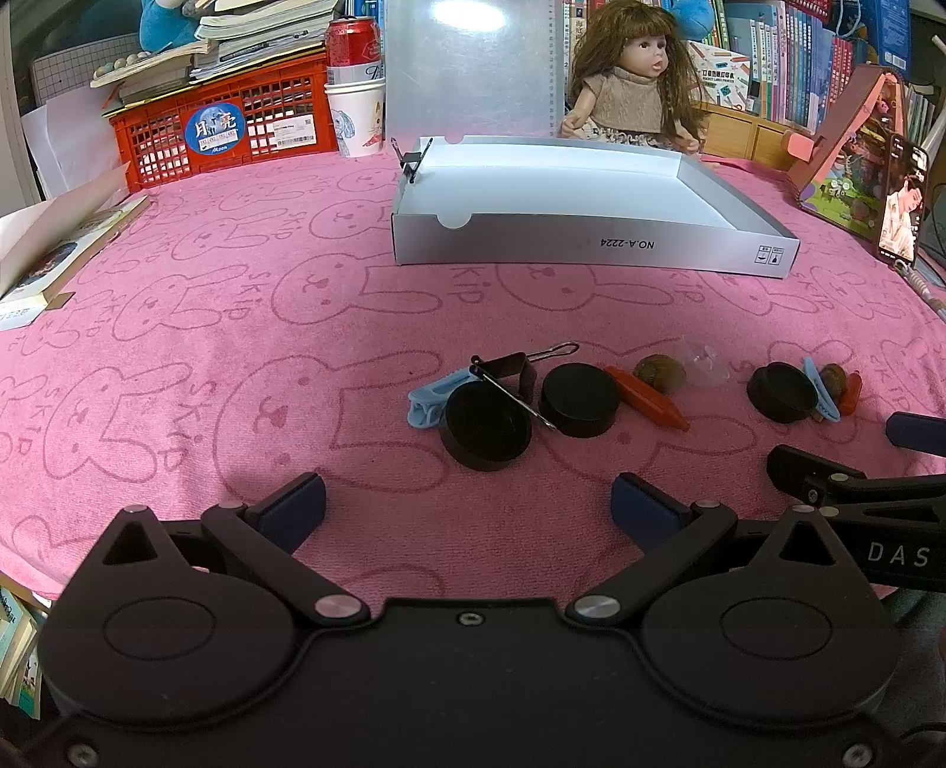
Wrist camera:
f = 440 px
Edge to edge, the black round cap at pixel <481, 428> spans 3.3 cm.
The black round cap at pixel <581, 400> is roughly 3.2 cm across.
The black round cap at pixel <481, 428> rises 2.2 cm from the tabletop.
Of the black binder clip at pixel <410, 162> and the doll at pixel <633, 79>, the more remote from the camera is the doll.
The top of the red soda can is 17.1 cm above the tabletop.
